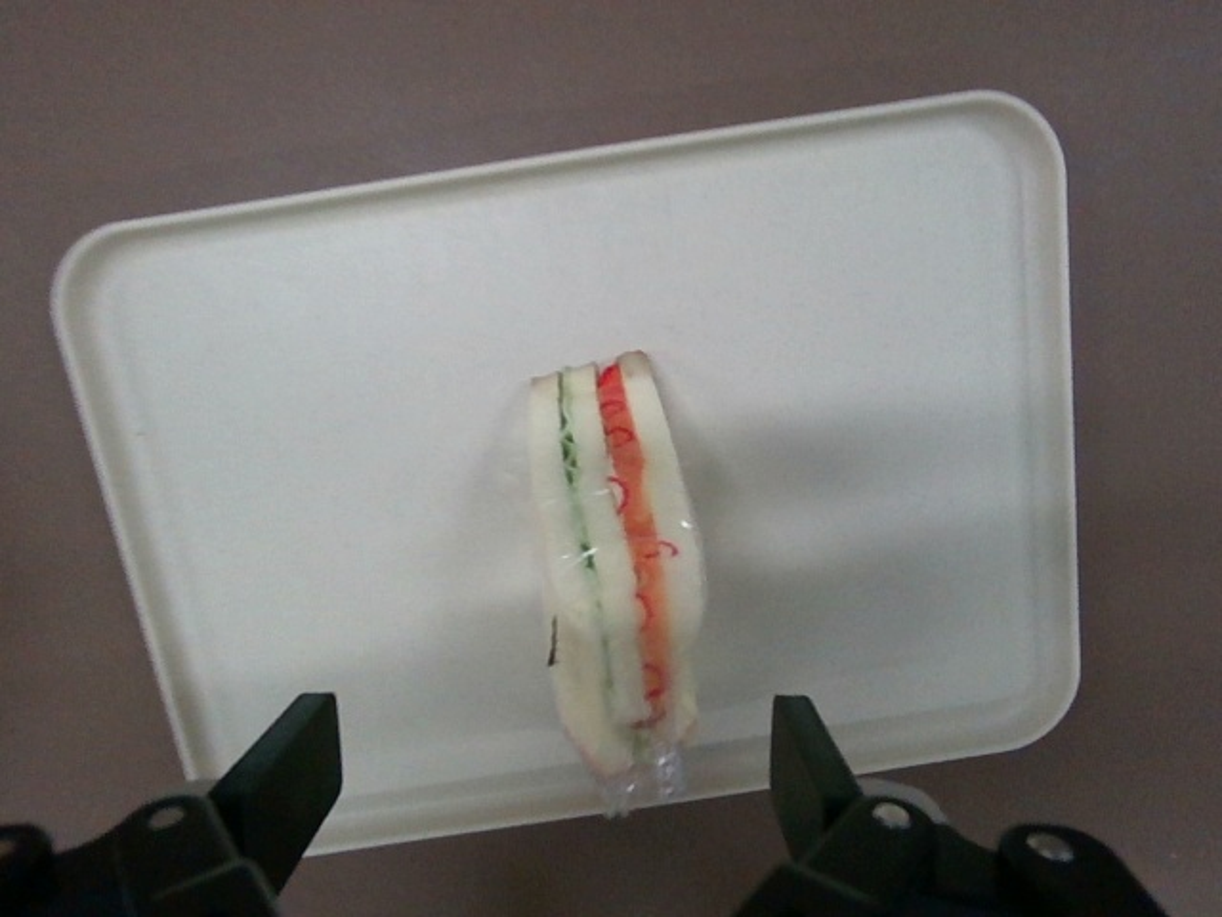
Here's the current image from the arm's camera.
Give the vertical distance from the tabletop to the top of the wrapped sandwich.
roughly 77 mm
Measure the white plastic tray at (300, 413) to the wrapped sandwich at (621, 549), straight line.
roughly 146 mm
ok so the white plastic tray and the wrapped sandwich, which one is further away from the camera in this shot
the white plastic tray
